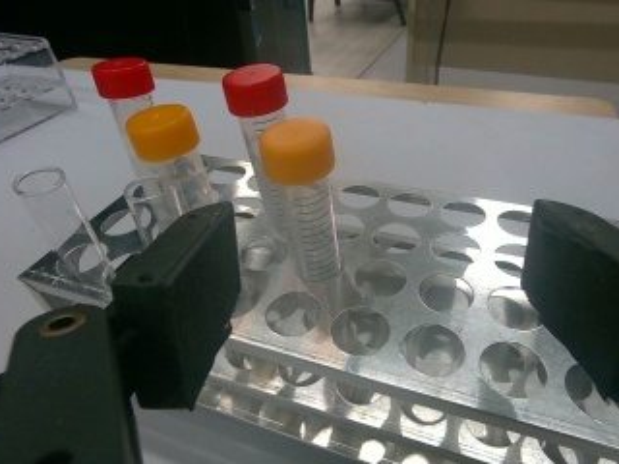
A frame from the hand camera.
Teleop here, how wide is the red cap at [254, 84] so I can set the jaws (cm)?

1.9 centimeters

